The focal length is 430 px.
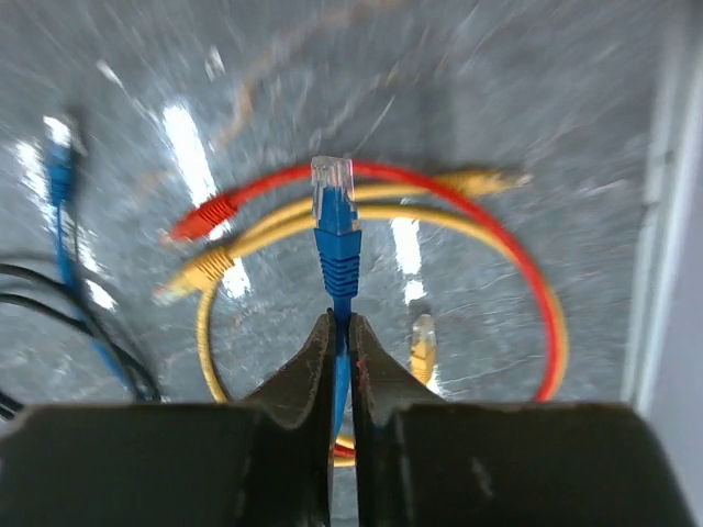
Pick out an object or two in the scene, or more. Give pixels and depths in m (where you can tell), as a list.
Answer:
- limp blue cable (339, 258)
- brittle plug (332, 181): 0.110 m

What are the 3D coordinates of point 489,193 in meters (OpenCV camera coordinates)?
(0.066, -0.034, 0.203)

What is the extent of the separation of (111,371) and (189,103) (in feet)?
0.584

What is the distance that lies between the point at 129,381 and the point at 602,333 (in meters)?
0.283

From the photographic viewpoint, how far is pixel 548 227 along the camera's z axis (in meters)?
0.209

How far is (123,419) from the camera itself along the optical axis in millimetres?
34

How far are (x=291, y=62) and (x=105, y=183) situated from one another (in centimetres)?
11.1

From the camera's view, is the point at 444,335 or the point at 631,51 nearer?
the point at 631,51

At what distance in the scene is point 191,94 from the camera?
0.623ft

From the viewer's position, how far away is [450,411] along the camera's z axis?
3.4 centimetres

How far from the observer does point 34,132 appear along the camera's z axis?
201 mm

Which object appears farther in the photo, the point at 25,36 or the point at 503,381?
the point at 503,381

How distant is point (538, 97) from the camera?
0.598ft

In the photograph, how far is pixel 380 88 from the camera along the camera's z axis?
0.184m

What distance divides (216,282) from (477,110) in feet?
0.516

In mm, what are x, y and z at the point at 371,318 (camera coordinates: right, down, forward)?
(12, 30, 239)

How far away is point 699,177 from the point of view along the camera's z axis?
19.8 centimetres

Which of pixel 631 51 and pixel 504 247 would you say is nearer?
pixel 631 51
